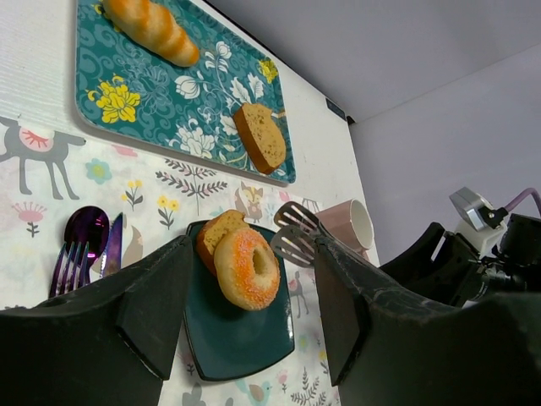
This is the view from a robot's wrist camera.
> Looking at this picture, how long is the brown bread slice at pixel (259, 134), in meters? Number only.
0.112
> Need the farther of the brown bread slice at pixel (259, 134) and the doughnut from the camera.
brown bread slice
